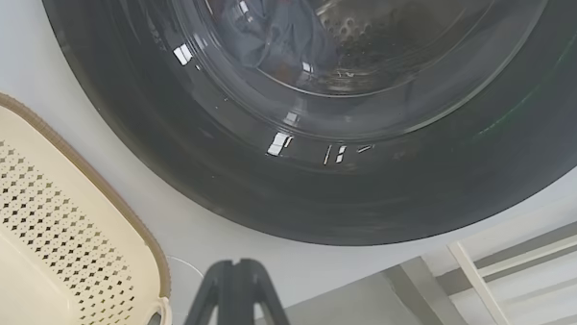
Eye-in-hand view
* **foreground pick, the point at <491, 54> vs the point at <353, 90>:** The point at <491, 54>.
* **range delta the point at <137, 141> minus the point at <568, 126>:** 58 millimeters.
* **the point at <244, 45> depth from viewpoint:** 489 millimeters.
